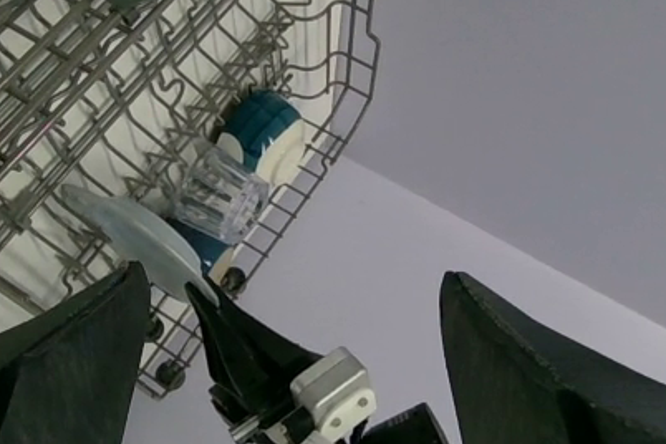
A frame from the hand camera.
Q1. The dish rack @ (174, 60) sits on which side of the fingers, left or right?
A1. Pretty sure it's left.

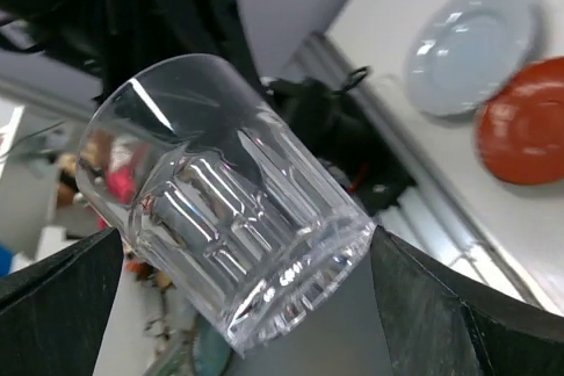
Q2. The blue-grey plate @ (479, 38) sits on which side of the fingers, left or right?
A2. Pretty sure it's right.

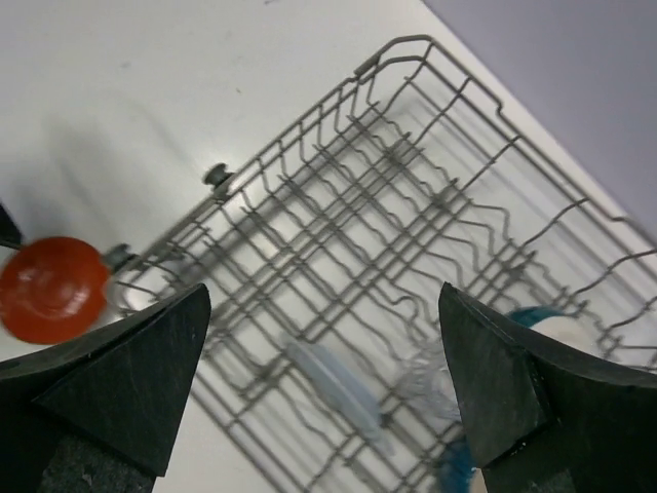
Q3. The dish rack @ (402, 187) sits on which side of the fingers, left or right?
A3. Pretty sure it's right.

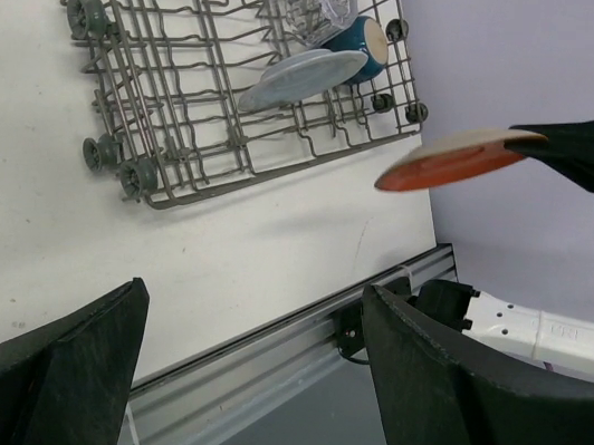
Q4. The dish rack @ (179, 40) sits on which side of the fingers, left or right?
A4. Pretty sure it's left.

